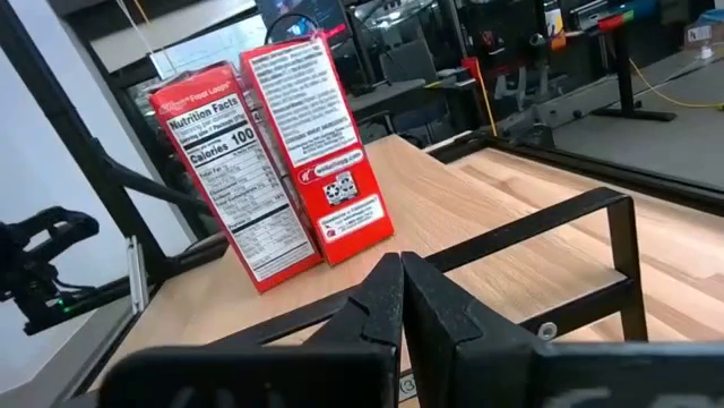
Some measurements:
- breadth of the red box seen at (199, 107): 3.9 cm.
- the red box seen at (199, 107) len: 11.8 cm.
